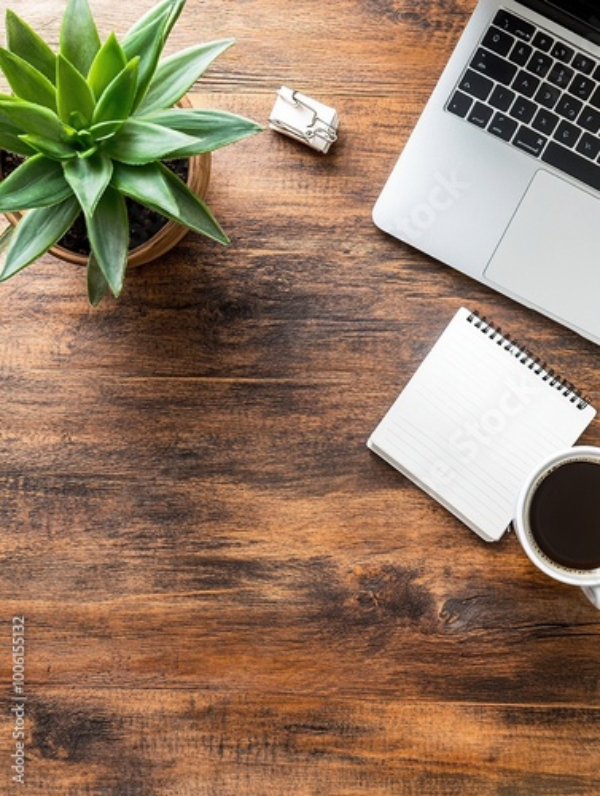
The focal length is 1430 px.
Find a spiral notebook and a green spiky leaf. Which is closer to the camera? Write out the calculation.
Spiral notebook: at (479, 422), depth ≈ 107.7 cm
Green spiky leaf: at (204, 128), depth ≈ 90.0 cm
Comparison: 90.0 < 107.7
Closer to the camera: green spiky leaf
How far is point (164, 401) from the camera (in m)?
1.093
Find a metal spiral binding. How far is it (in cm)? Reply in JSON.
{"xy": [529, 360], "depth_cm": 107.4}
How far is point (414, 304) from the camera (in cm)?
108.8
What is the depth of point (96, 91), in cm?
89.5
